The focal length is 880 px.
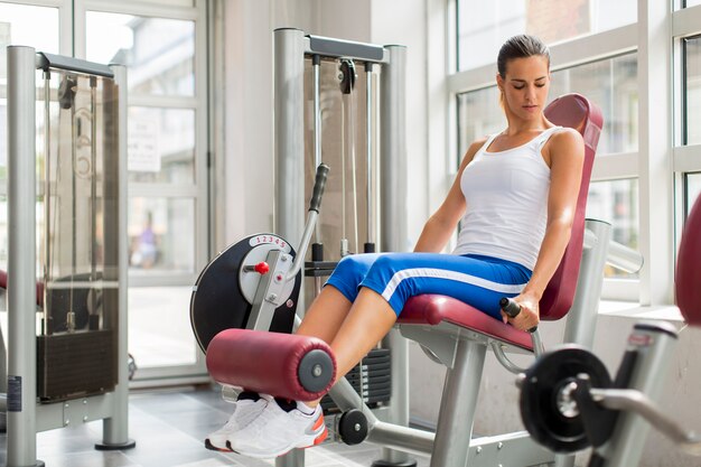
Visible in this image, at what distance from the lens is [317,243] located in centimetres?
294

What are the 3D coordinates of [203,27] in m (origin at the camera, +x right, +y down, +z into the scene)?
(-0.86, -1.20, 5.12)

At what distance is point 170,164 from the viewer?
505 cm

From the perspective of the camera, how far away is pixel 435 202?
4.24m

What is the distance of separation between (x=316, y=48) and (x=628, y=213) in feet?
4.47

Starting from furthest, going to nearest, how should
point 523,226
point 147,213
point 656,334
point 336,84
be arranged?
point 147,213 → point 336,84 → point 523,226 → point 656,334

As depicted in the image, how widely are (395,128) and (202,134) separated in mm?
2156

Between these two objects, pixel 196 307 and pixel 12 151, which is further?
pixel 12 151

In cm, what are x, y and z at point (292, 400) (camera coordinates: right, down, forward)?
(-13, 38, 199)

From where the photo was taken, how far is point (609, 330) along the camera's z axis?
120 inches

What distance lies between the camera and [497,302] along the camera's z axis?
7.33 feet

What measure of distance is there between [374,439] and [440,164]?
1988 mm

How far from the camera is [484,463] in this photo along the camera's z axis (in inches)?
93.0

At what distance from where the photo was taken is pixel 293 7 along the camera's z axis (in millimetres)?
4785

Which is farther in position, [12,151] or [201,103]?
[201,103]

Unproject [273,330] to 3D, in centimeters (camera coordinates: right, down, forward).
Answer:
(-22, 28, 258)

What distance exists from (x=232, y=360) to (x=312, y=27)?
10.2 feet

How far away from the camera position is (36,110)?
10.7 feet

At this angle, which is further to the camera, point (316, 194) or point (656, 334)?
point (316, 194)

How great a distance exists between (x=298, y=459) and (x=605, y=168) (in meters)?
1.65

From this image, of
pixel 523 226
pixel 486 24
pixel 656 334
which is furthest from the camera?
pixel 486 24

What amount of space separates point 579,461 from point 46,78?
2437 millimetres

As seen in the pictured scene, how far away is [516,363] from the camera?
3645 mm
